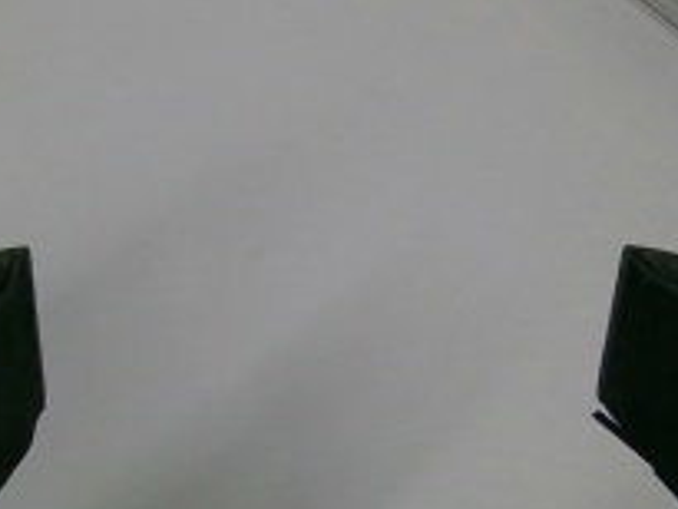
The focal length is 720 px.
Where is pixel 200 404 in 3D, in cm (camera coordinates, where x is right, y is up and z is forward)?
(-3.6, -3.9, 18.0)

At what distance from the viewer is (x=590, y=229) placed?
9.84 inches

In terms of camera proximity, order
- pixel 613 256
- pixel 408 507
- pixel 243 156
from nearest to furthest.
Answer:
pixel 408 507
pixel 243 156
pixel 613 256

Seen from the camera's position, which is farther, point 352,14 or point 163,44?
point 352,14

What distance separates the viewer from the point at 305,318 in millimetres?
201

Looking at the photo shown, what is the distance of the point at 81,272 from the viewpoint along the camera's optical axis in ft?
0.618

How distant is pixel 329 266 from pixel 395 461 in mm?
59

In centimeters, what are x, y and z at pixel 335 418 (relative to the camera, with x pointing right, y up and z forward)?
(-0.1, -4.3, 18.9)

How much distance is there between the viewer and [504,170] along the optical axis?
0.252 m

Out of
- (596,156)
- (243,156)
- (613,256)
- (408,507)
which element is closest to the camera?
(408,507)

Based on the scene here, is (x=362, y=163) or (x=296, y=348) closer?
(x=296, y=348)

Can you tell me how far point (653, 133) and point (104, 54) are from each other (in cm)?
20.2

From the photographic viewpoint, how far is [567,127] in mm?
272

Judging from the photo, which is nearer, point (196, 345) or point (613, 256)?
point (196, 345)

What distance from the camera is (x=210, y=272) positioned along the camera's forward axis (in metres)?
0.200

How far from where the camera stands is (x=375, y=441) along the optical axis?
189mm

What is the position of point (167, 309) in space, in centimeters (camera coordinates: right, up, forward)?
(-4.7, -1.5, 19.0)

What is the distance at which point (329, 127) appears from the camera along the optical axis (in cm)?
23.9

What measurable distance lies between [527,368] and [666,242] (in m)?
0.080

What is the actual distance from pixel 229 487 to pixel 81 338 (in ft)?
0.176

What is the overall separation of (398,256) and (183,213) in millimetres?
66

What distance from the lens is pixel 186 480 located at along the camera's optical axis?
0.170m

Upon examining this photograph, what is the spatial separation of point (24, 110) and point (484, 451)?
0.541ft
